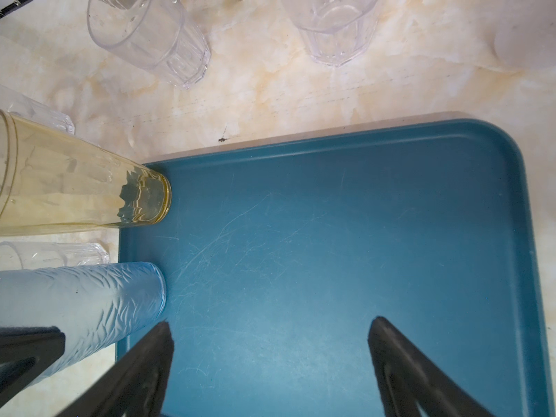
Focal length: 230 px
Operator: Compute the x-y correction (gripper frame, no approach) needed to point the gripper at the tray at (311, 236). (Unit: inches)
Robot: Right 1.4 inches and down 1.4 inches.
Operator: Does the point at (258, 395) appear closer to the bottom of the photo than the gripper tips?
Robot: Yes.
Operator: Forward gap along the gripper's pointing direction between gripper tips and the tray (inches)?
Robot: Around 4.6 inches.
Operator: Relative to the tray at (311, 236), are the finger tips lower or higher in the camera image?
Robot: Lower.
